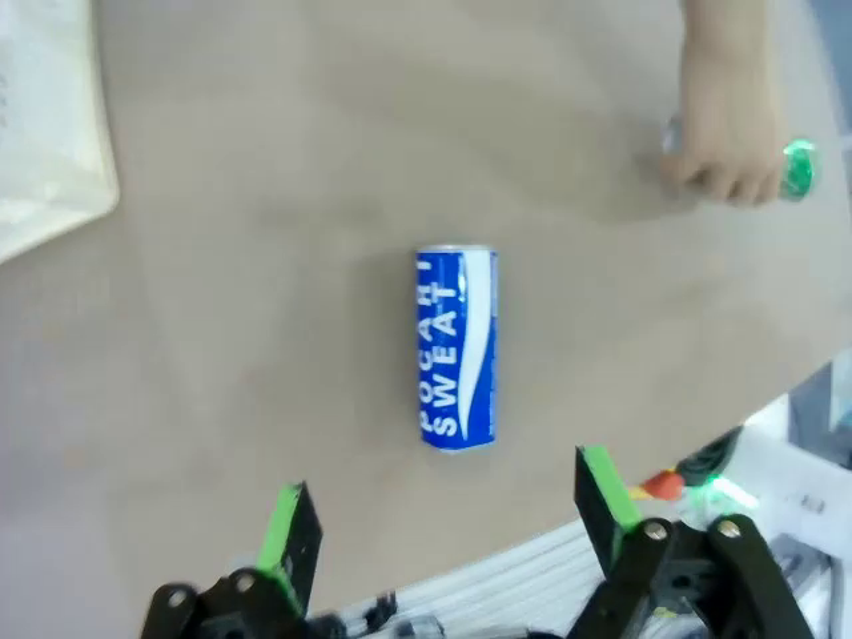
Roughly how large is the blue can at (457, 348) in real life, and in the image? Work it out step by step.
Actual size ≈ 13.1 cm
Edge pixels: (457, 245), (457, 450)
Apparent size = 450 − 245 = 205 px
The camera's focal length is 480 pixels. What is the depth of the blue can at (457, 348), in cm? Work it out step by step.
Depth = focal length × actual size / apparent size = 480 × 13.1 / 205 = 30.7 cm
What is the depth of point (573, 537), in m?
0.58
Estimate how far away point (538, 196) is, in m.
0.35
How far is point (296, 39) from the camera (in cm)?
27.9
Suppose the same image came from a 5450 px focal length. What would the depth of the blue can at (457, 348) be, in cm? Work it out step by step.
Depth = focal length × actual size / apparent size = 5450 × 13.1 / 205 = 348.3 cm
